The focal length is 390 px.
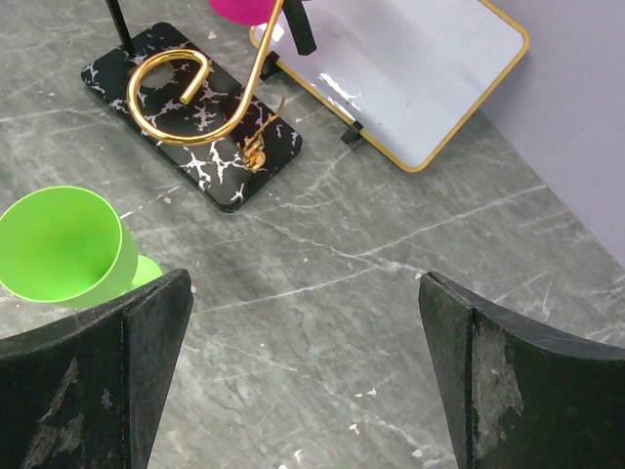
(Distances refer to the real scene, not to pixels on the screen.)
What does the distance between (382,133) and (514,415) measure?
1.456 ft

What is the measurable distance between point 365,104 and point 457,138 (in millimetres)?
155

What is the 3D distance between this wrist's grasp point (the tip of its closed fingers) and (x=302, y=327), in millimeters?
294

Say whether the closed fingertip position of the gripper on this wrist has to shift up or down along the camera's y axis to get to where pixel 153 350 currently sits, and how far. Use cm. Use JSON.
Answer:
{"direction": "down", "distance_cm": 1.8}

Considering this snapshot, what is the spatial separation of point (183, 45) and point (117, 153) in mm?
171

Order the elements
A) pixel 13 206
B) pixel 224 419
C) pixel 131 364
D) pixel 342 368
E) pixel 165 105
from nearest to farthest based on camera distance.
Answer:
1. pixel 131 364
2. pixel 13 206
3. pixel 224 419
4. pixel 342 368
5. pixel 165 105

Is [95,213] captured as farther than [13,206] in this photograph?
Yes

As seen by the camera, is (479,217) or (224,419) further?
(479,217)

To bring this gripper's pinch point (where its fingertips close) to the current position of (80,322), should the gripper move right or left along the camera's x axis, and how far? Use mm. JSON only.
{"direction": "left", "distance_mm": 53}

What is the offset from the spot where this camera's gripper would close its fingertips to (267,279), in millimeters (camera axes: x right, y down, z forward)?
(-57, 38, 291)

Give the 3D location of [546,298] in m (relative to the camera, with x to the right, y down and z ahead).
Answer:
(0.292, 0.086, 0.491)

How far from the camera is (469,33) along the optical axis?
0.457 m

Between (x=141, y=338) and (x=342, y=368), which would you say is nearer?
(x=141, y=338)

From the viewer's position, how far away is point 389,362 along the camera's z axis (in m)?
0.432

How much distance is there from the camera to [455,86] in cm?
46.7

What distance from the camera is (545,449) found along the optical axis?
74 mm

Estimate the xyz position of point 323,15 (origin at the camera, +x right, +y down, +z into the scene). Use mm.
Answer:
(5, -279, 491)

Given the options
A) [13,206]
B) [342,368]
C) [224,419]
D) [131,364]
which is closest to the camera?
[131,364]

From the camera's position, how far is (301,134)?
0.512 metres

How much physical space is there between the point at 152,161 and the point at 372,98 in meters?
0.285

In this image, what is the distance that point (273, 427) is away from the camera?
39.1 centimetres

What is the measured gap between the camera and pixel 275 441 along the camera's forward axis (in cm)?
38.7

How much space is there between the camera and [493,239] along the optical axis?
50.7 centimetres

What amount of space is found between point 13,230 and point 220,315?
20.7 cm

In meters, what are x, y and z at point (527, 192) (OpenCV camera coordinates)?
(0.295, -0.055, 0.541)

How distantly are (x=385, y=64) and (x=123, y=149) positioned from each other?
1.116 feet

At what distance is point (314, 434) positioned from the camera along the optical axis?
39.5 centimetres
